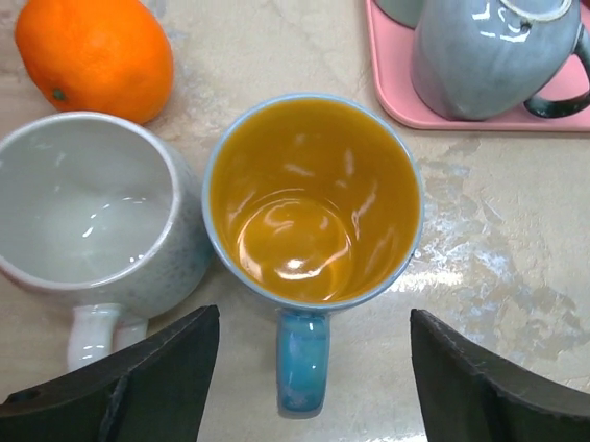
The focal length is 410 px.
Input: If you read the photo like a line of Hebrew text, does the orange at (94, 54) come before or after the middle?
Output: after
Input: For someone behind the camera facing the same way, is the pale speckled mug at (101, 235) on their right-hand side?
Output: no
